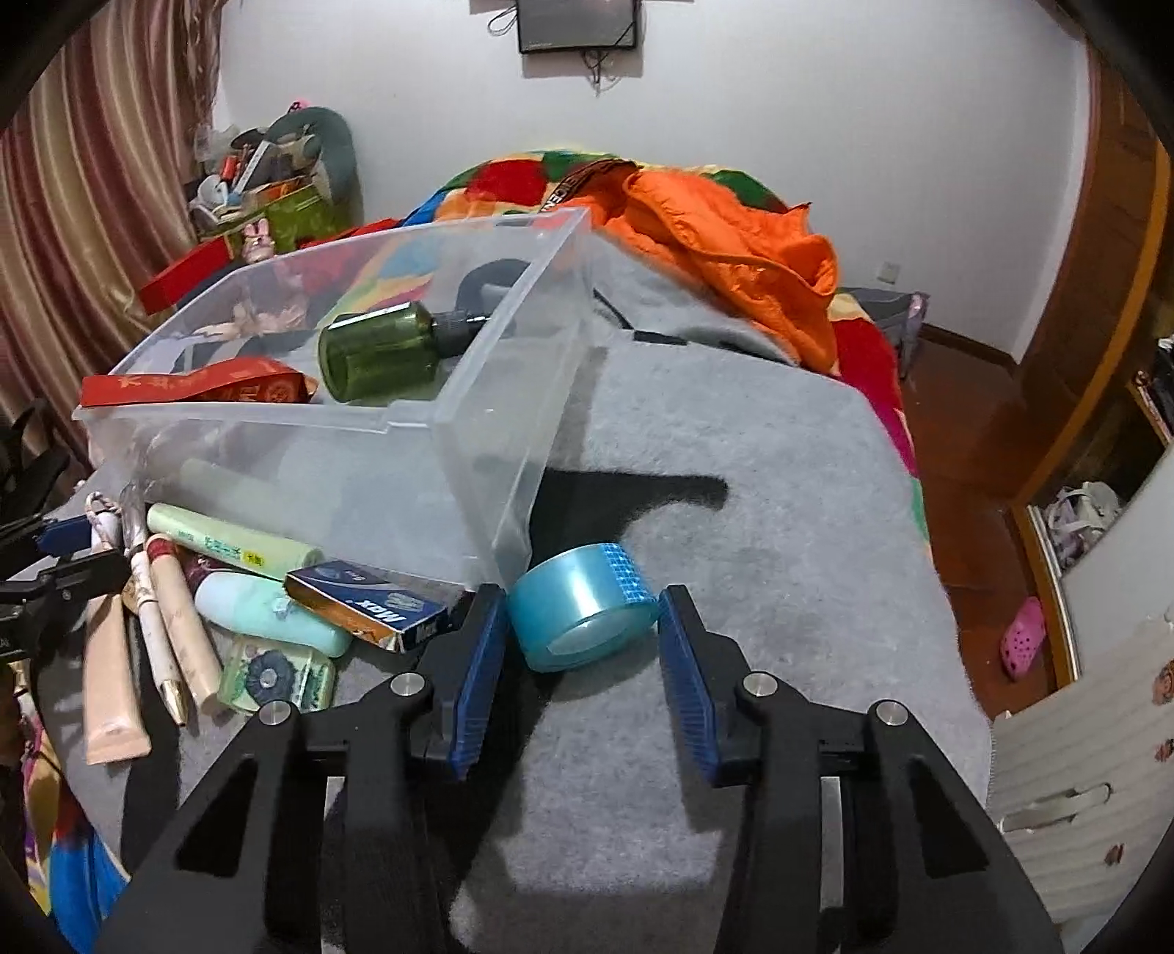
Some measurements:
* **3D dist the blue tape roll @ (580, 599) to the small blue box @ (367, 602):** 0.063 meters
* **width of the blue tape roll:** 0.035 meters
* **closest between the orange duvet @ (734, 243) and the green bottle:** The green bottle
